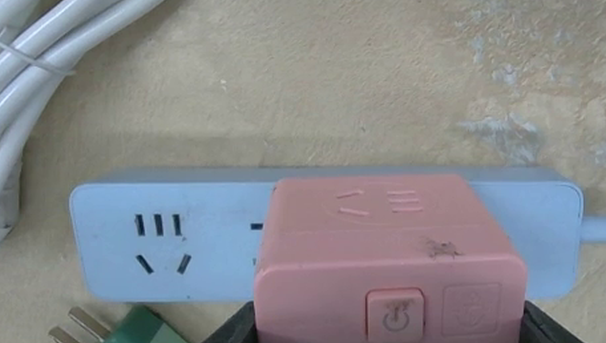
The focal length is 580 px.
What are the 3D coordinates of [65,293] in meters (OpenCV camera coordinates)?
(-0.094, 0.050, 0.248)

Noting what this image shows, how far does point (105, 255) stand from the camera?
21.0 cm

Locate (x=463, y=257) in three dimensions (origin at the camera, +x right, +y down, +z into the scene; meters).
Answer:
(0.032, 0.017, 0.112)

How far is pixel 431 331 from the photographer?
116mm

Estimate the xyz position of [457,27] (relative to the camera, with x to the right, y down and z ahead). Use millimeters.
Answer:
(55, -51, 201)

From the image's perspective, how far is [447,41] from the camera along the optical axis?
20.3cm

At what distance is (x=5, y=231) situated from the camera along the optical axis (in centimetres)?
22.9

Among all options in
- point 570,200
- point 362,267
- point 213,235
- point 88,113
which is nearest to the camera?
point 362,267

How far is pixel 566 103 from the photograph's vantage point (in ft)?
0.66

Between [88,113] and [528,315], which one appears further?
[88,113]

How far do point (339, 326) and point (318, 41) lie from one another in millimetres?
121

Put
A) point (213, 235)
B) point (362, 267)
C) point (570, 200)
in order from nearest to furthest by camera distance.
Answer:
point (362, 267), point (570, 200), point (213, 235)

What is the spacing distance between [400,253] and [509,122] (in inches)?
4.43

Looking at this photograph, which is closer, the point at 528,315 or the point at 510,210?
the point at 528,315

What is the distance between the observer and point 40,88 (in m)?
0.20

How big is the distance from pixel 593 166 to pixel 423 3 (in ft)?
0.29

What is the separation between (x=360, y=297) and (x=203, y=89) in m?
0.13

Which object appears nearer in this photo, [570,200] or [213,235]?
[570,200]

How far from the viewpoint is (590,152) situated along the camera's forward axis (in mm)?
203

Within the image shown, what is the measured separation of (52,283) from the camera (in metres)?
0.25

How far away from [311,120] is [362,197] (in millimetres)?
76

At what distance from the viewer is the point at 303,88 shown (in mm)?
214

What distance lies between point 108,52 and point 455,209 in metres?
0.14
